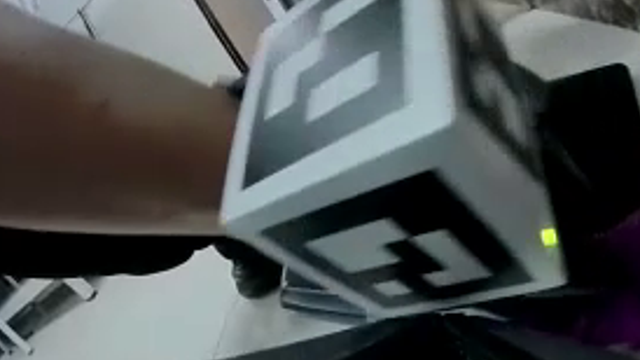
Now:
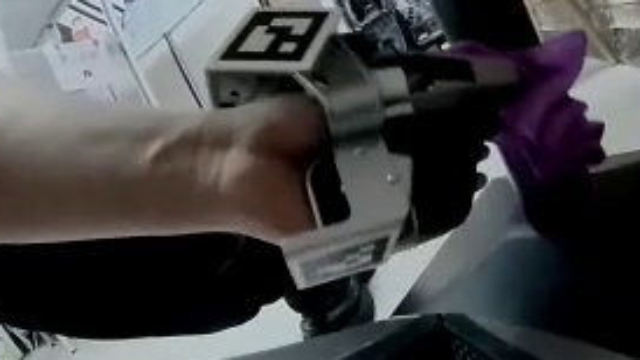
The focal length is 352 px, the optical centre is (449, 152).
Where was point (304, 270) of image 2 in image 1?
moved
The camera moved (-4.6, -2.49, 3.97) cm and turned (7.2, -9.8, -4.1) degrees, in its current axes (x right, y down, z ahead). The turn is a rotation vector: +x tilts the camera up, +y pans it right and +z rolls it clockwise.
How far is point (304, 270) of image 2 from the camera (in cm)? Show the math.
Match in image 1: it moved, so can't triangulate
Depth: about 14.3 cm
